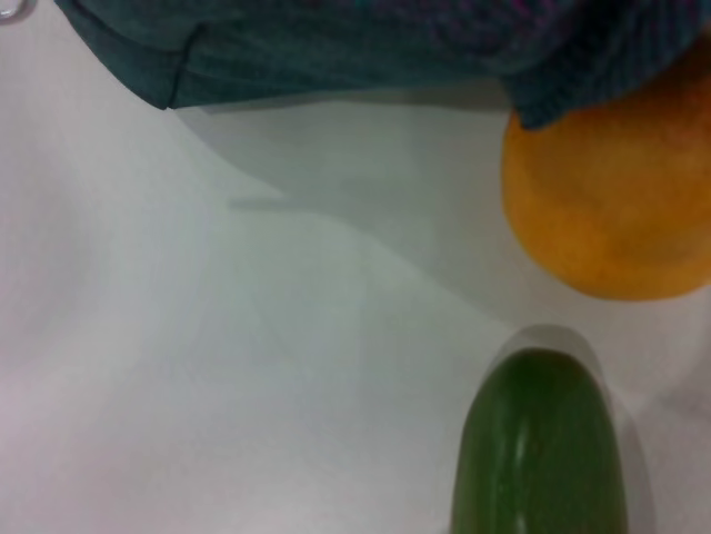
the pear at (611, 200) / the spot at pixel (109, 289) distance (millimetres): 147
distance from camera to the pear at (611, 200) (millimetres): 151
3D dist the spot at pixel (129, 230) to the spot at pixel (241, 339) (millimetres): 49
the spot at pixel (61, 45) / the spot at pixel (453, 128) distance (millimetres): 128
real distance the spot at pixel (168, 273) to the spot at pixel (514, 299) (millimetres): 106
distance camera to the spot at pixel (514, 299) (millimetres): 202
